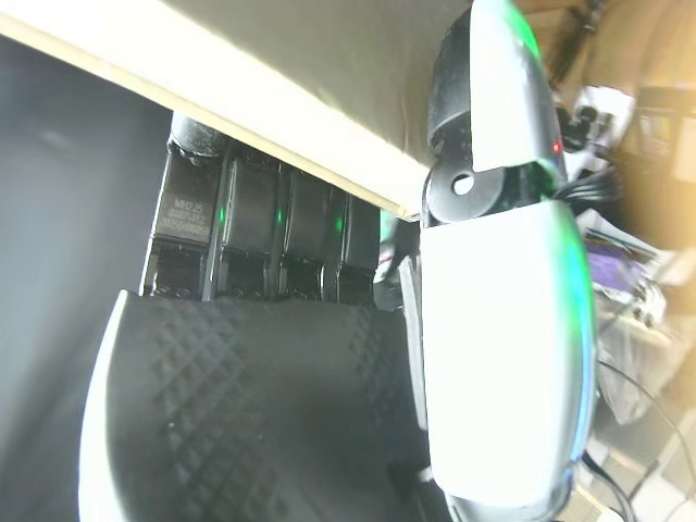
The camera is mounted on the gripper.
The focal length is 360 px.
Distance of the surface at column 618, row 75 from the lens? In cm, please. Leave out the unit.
61.8
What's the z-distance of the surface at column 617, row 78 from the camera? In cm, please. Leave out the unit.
62.0
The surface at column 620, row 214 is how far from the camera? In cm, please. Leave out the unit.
83.1
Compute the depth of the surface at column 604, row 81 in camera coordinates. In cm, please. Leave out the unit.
63.6
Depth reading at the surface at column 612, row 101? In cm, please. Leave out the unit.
63.5
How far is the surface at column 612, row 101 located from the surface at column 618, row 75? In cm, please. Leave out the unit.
4.2
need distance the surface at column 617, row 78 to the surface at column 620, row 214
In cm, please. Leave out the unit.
32.9
